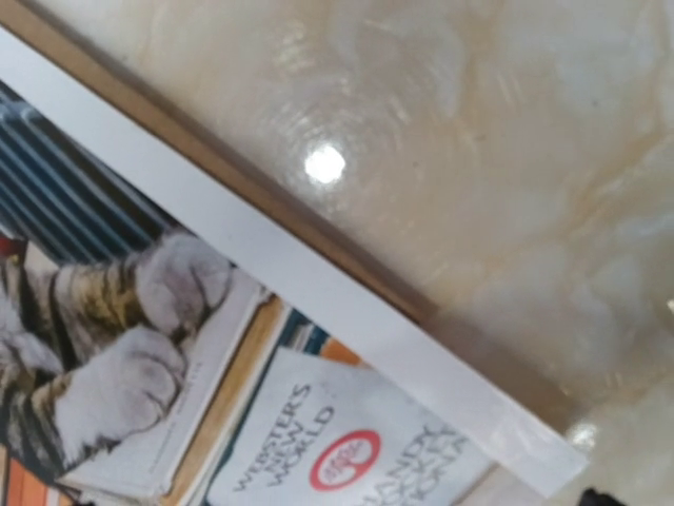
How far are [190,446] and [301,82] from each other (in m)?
0.117

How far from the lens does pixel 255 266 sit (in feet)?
0.453

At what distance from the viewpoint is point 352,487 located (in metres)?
0.146

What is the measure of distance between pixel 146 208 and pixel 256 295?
4.1 cm

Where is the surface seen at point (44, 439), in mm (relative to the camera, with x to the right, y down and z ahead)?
(-118, 76, 199)

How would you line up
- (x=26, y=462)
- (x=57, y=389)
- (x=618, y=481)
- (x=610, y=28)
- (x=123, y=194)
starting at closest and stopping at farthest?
(x=610, y=28) → (x=618, y=481) → (x=123, y=194) → (x=57, y=389) → (x=26, y=462)

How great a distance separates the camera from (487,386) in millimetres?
122

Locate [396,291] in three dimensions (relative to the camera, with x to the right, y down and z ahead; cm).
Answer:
(1.6, 0.9, 13.0)

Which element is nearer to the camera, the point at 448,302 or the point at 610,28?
the point at 610,28

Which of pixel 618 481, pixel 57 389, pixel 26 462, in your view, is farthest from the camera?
pixel 26 462

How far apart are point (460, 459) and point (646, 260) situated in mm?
67

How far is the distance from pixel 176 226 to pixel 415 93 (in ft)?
0.241

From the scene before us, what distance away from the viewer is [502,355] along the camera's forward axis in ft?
0.407

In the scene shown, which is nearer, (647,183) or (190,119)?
(647,183)

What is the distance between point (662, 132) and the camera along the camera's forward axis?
100 millimetres

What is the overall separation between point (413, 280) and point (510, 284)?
0.075 feet

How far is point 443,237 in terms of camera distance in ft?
0.401

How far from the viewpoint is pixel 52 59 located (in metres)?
0.148

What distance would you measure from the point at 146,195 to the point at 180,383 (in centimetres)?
5.8

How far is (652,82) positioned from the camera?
0.322ft

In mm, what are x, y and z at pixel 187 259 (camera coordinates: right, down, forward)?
(-40, 2, 146)

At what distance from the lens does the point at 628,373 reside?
114mm

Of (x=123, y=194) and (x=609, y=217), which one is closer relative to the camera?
(x=609, y=217)
